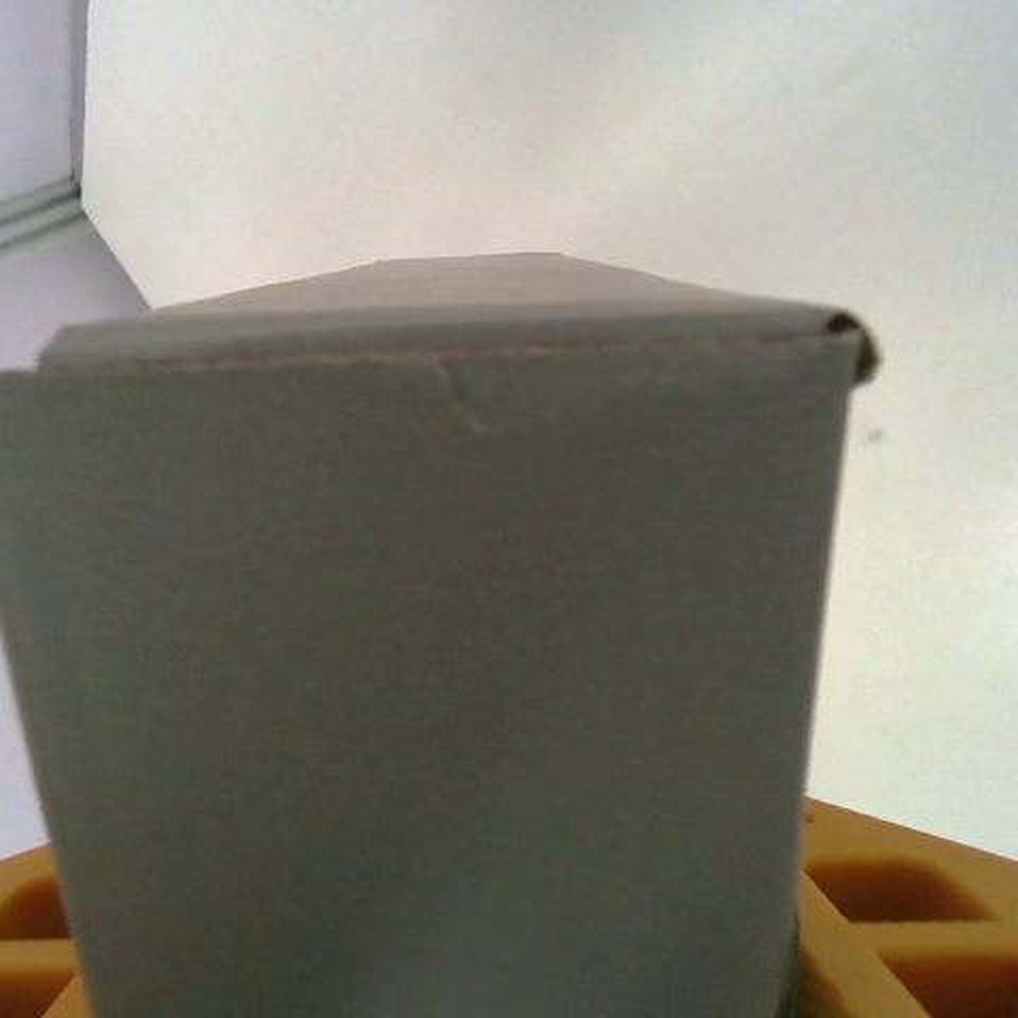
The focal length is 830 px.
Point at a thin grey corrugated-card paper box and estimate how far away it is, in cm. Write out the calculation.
Position in the image: (406, 573)
Edge pixels: (5, 636), (817, 636)
Size in pixels = 817 - 5 = 812 px
Physical size ≈ 5.0 cm
Distance from the camera = focal length × physical size / size in pixels = 830 × 5.0 / 812 = 5.1 cm
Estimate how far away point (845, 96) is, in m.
0.23
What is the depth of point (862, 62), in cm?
21.9
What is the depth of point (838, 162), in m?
0.24
